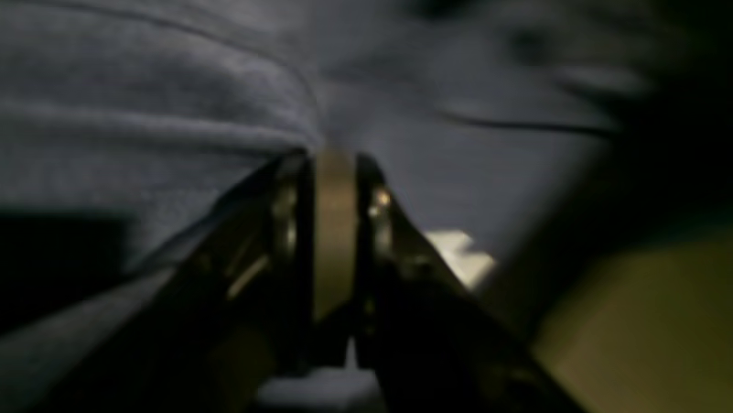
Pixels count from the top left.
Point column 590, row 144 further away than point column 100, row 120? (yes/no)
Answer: yes
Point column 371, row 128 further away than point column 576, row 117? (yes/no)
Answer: no
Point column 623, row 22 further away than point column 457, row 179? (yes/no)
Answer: yes
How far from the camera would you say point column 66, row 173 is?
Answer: Measured from the camera, point column 66, row 173 is 153 mm away.
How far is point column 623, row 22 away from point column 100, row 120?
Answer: The Euclidean distance from point column 623, row 22 to point column 100, row 120 measures 246 mm.
